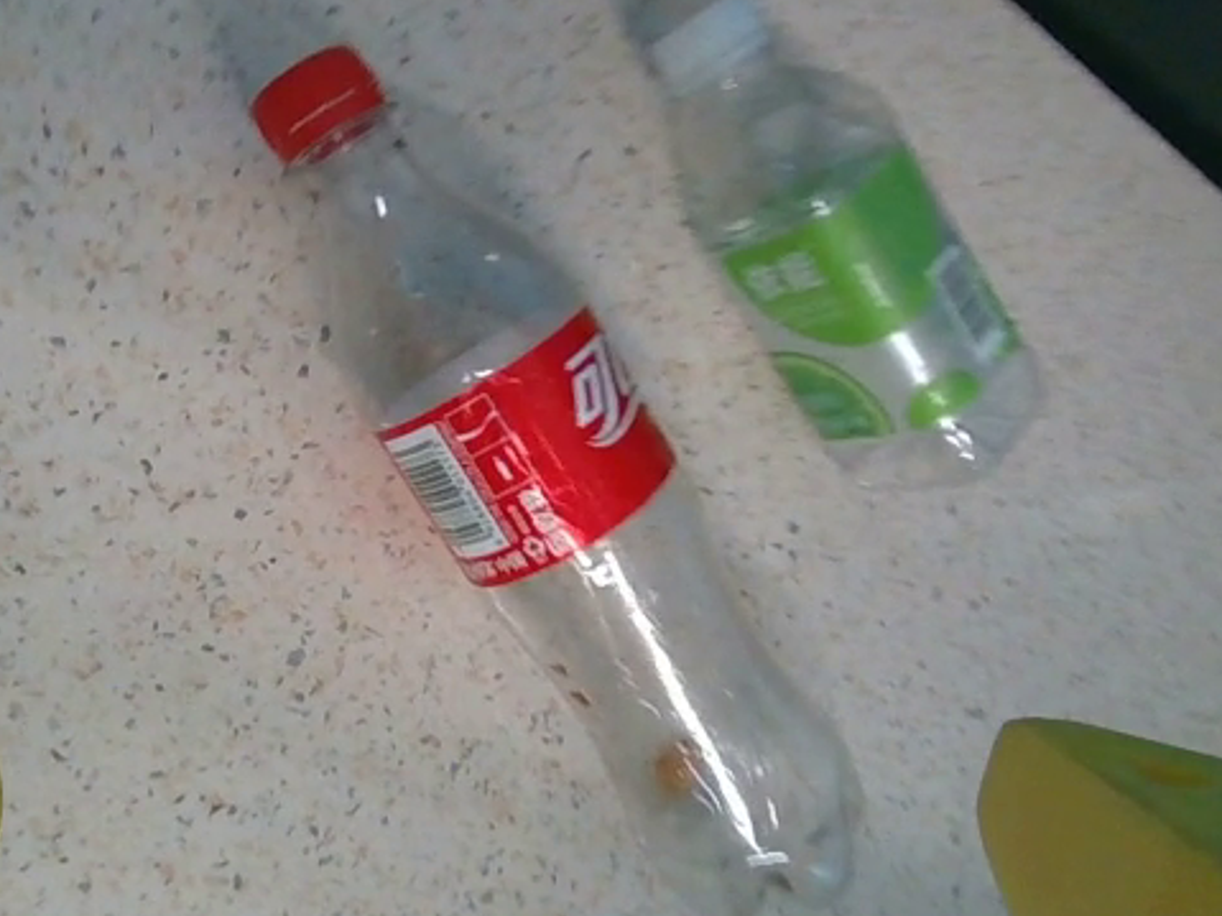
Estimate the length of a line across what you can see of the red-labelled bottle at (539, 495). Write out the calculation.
Actual size ≈ 5.6 cm
Edge pixels: (453, 550), (655, 422)
Size in the image = √((655 − 453)² + (550 − 422)²) = 239 px
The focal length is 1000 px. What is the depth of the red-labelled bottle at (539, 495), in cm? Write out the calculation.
Depth = focal length × actual size / size in the image = 1000 × 5.6 / 239 = 23.4 cm
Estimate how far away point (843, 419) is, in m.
0.312
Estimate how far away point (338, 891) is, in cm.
24.8
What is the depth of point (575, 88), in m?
0.309
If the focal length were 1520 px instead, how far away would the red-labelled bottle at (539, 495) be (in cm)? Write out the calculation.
Depth = focal length × actual size / size in the image = 1520 × 5.6 / 239 = 35.6 cm
